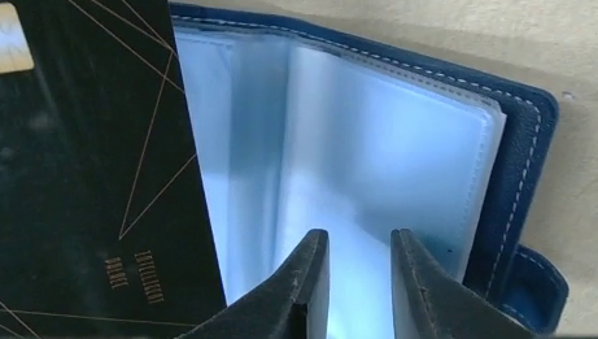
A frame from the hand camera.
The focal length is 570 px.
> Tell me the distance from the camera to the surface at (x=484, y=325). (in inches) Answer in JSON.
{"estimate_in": 3.2}
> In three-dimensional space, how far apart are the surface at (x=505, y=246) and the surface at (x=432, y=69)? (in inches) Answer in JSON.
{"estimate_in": 2.0}
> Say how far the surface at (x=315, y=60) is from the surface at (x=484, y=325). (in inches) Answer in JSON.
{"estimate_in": 3.7}
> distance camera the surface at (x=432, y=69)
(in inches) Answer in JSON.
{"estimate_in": 5.7}
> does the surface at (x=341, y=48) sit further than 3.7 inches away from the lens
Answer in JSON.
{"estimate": true}
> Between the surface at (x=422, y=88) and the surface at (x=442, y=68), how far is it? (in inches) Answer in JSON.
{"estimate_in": 0.3}
